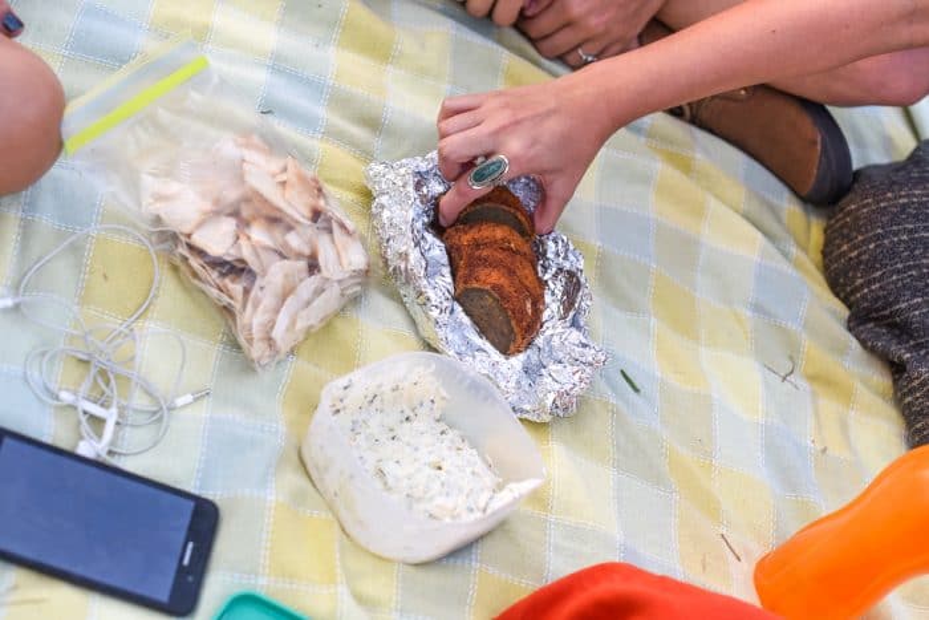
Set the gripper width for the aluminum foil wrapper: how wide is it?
~10.8 cm
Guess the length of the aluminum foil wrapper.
~19.5 cm
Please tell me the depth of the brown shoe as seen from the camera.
~109.5 cm
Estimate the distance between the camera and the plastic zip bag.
~84.2 cm
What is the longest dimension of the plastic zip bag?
~19.6 cm
